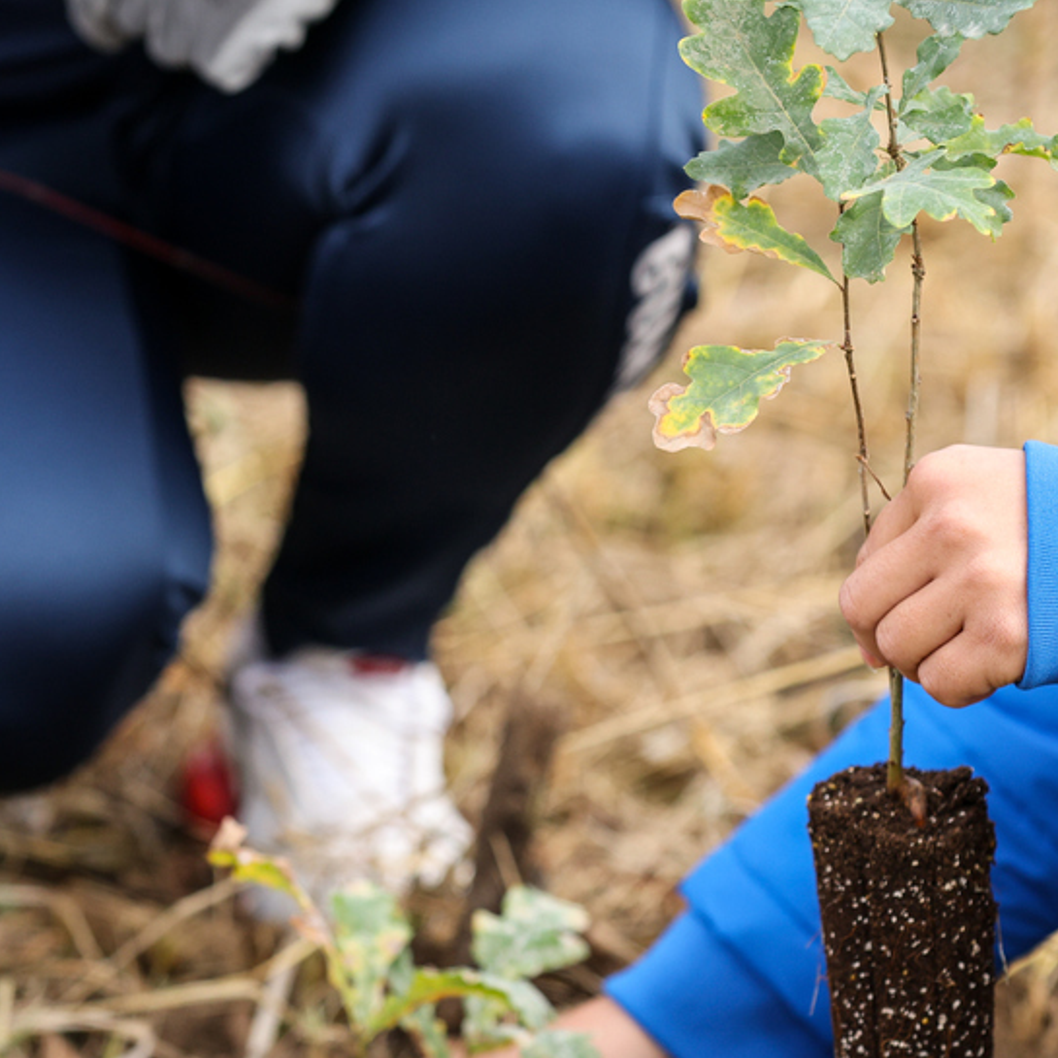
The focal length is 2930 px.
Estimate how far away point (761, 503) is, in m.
1.749
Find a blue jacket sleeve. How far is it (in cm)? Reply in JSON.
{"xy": [1041, 880], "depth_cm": 103.8}
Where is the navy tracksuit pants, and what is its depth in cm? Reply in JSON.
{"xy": [65, 354], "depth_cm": 130.4}
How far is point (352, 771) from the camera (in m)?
1.377
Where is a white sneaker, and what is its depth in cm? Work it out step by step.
Position in the image: (344, 769)
Opposite edges: (255, 639), (408, 890)
Apparent size = √((408 − 255)² + (890 − 639)²) = 294 px
Real size ≈ 13.9 cm
Distance from the camera = focal length × real size ÷ apparent size = 2930 × 13.9 ÷ 294 = 138.5 cm
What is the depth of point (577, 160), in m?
1.235
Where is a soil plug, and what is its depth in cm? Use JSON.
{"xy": [911, 1000], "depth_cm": 91.7}
